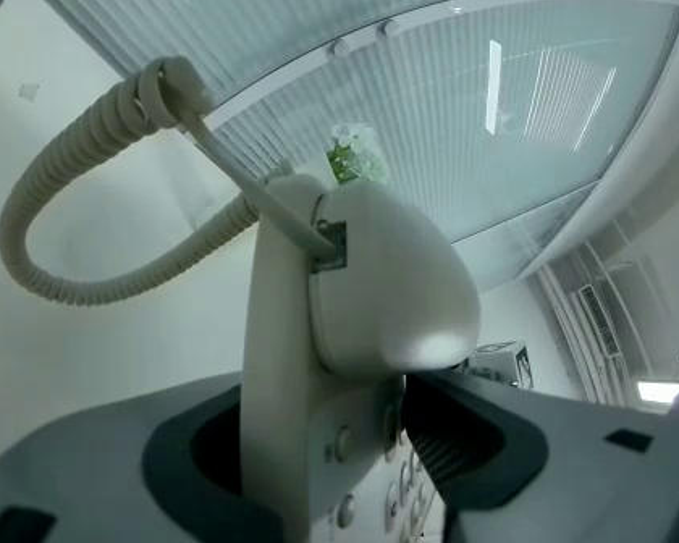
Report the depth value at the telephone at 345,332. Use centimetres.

5 cm.

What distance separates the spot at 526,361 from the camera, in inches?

9 in.

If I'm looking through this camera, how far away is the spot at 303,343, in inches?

2 in.

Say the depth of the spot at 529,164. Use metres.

0.76 m.

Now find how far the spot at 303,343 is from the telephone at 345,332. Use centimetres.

1 cm.

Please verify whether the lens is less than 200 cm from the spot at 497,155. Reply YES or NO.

YES.

